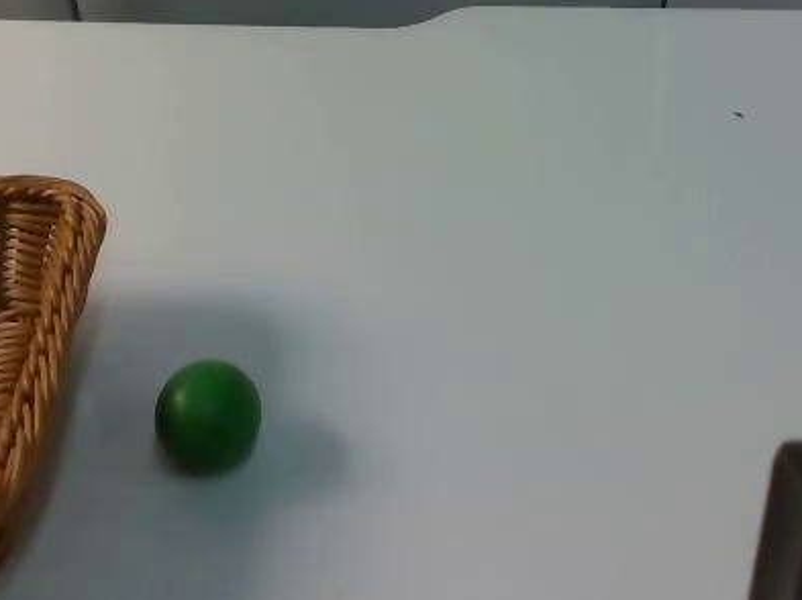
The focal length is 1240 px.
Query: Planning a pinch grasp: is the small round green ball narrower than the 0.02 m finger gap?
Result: nope
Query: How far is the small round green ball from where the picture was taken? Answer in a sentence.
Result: The depth is 0.500 m.
